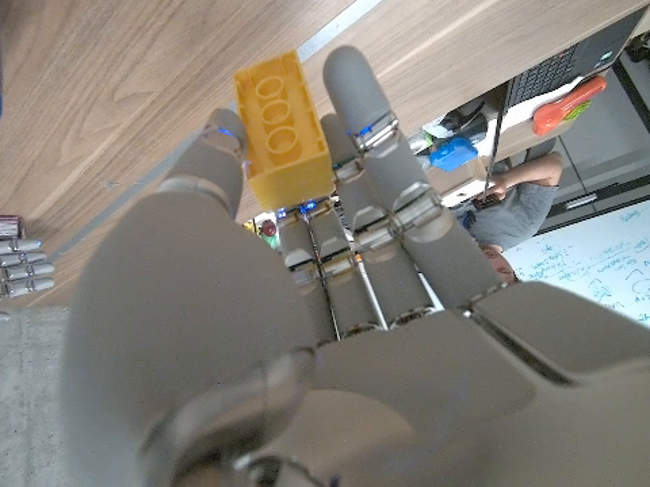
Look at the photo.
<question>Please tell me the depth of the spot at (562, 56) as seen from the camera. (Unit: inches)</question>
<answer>The spot at (562, 56) sits about 26.5 inches away.</answer>
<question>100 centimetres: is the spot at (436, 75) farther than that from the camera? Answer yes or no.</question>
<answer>no</answer>
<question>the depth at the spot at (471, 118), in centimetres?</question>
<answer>It's roughly 74.5 centimetres from the lens.</answer>
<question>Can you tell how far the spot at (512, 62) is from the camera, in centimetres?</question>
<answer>Maybe 46.0 centimetres.</answer>
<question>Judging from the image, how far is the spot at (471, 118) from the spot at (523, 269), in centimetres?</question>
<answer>roughly 130.4 centimetres</answer>
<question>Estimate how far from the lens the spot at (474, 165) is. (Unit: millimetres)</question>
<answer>About 951 millimetres from the camera.</answer>
